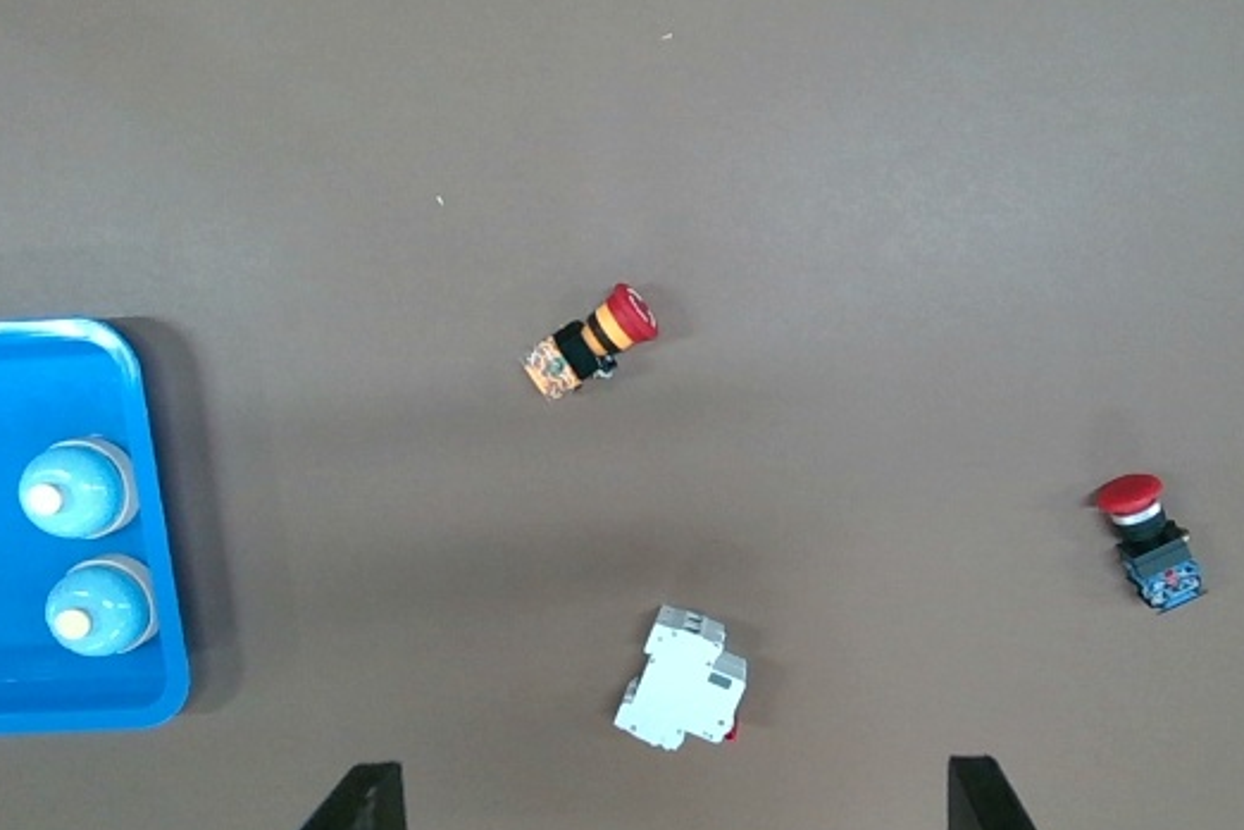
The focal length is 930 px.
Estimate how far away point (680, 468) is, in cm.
57.8
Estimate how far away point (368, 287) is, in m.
0.57
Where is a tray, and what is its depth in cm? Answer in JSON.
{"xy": [51, 382], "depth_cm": 58.6}
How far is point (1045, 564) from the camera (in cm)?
57.6
